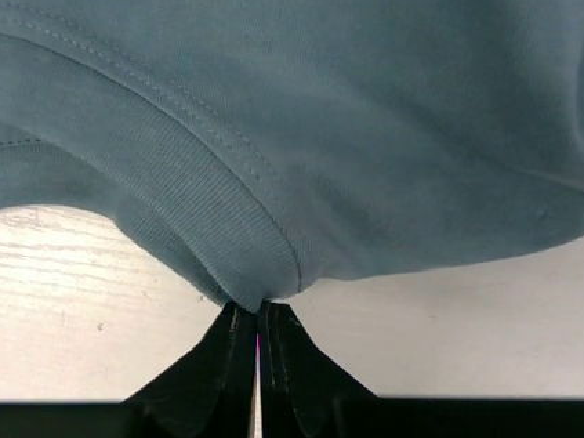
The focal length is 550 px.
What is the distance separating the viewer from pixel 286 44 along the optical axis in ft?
0.475

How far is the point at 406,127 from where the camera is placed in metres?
0.154

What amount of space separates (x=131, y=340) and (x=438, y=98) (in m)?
0.122

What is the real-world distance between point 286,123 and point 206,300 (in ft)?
0.211

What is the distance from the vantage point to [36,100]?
0.475 ft

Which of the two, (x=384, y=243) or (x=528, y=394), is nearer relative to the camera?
(x=384, y=243)

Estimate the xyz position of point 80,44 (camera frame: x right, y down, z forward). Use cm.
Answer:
(-5.6, -4.6, 14.3)

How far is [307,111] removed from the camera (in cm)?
15.0

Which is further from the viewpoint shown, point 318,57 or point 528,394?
point 528,394

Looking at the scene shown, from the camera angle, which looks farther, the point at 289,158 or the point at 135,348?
the point at 135,348

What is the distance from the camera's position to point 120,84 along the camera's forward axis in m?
0.145

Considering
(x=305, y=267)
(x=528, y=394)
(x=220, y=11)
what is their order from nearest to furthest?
(x=220, y=11) → (x=305, y=267) → (x=528, y=394)

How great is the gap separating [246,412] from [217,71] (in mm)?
94

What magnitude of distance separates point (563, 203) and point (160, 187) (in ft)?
0.376

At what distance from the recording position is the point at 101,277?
17.1cm

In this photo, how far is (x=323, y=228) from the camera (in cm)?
15.9

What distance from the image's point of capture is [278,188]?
0.152 meters

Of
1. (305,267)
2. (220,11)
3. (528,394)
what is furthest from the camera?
(528,394)

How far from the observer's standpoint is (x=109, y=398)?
0.610 feet

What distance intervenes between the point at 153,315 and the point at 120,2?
95 mm

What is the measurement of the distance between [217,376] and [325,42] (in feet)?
0.312

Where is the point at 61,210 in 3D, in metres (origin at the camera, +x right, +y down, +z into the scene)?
(-0.071, -0.003, 0.164)

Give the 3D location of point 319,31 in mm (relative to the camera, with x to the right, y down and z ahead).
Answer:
(7, -49, 145)
